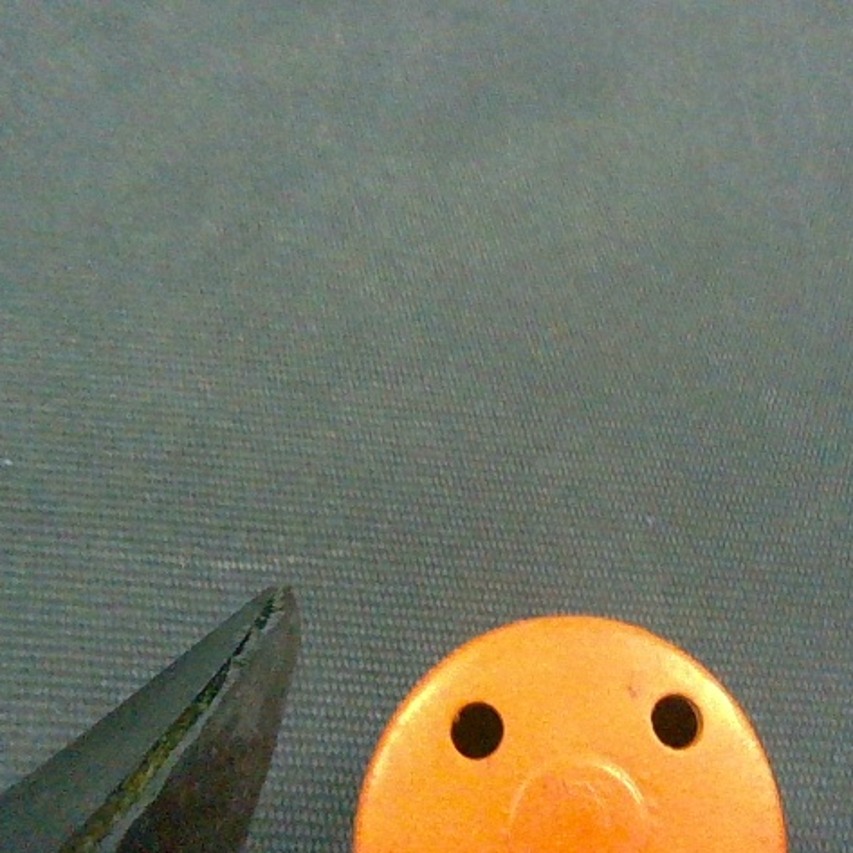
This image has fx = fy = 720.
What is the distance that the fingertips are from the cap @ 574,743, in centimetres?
About 2.6 cm.
